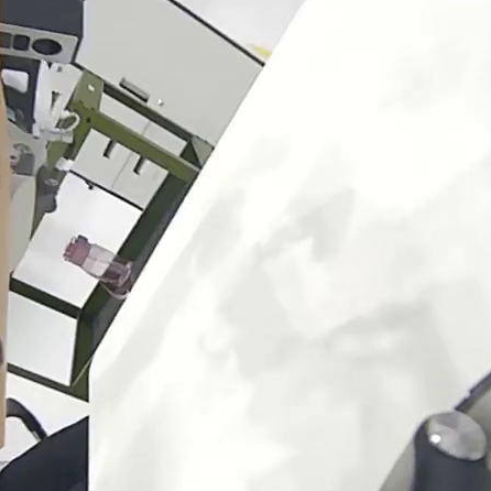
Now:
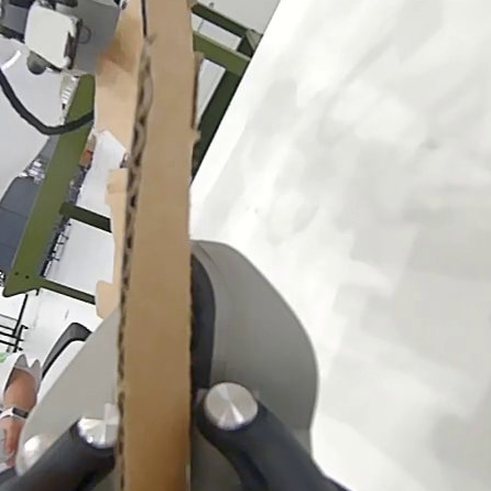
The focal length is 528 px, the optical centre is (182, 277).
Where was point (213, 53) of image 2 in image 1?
[155, 156]
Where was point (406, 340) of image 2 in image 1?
[301, 451]
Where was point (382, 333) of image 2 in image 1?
[284, 443]
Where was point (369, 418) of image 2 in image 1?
out of view
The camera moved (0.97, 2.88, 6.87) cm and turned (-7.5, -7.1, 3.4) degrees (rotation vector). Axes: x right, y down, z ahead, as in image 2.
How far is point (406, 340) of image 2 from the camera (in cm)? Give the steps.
Same point in image 1: (301, 451)
Lens distortion: small
With the camera's turn undone = (301, 451) rotated by (7.5, 7.1, -3.4) degrees = (375, 373)
Shift in y = 373 − 340 = 33 px
Pixels from centre = 373 − 277 = 96 px
Depth = (focal length × move down − pixels from centre × move ahead) / shift = (528 × 2.88 − 96 × 6.87) / 33 = (1520.64 − 659.52) / 33 = 861.12 / 33 = 26.1 cm
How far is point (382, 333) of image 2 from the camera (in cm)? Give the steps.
Same point in image 1: (284, 443)
Lens distortion: small
With the camera's turn undone = (284, 443) rotated by (7.5, 7.1, -3.4) degrees = (357, 366)
Shift in y = 366 − 333 = 33 px
Pixels from centre = 366 − 277 = 89 px
Depth = (focal length × move down − pixels from centre × move ahead) / shift = (528 × 2.88 − 89 × 6.87) / 33 = (1520.64 − 611.43) / 33 = 909.21 / 33 = 27.6 cm
